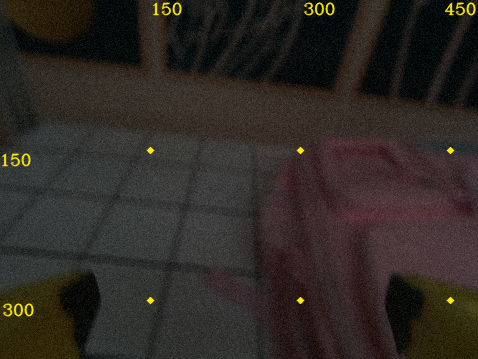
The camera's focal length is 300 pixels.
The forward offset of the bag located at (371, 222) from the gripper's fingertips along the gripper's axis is 15 centimetres.
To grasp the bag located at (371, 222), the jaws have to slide right.
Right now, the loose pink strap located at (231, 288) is 24 centimetres from the gripper tips.
